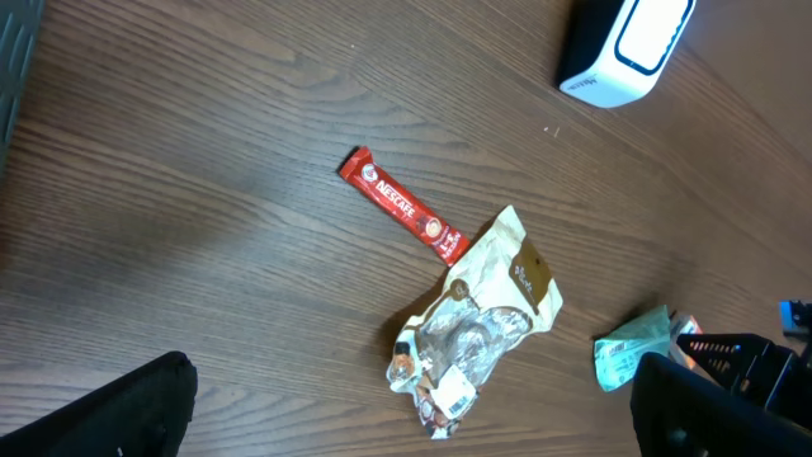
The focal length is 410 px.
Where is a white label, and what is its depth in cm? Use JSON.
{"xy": [454, 392], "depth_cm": 41.7}
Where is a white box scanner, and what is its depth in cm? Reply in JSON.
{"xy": [627, 31], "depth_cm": 39.6}
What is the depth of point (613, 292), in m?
0.549
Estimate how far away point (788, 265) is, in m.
0.755
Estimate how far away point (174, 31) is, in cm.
29.8
